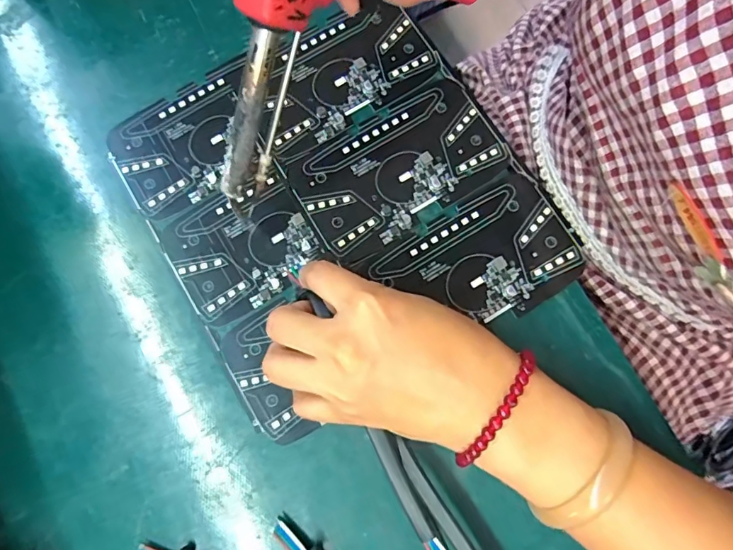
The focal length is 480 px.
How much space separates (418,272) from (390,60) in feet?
0.479

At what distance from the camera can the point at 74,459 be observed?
0.275 metres

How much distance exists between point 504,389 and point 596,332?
0.325 ft

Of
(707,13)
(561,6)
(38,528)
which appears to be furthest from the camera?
(561,6)

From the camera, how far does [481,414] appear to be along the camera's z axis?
0.722 ft

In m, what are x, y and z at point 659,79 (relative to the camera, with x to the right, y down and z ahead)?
(0.130, -0.087, 0.213)

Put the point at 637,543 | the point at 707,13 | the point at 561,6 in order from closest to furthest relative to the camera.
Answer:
the point at 707,13 → the point at 637,543 → the point at 561,6

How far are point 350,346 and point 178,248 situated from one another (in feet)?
0.490

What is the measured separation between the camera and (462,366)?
8.59 inches

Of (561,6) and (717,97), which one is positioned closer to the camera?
(717,97)

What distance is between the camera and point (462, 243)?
29.5cm

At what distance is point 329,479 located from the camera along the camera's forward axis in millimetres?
274

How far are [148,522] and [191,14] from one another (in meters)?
0.329

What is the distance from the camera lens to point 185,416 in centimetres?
28.1

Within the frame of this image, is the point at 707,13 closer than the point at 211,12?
Yes

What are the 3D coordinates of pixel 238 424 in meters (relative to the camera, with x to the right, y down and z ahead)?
(-0.076, 0.088, 0.281)

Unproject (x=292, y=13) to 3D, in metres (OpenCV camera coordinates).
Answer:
(-0.032, -0.113, 0.201)

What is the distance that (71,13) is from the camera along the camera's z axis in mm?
323

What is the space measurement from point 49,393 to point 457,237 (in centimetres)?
26.4

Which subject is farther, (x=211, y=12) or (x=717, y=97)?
(x=211, y=12)

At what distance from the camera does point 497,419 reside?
21.7cm

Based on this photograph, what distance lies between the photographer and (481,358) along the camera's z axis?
221 millimetres

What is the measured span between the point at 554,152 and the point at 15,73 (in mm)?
396
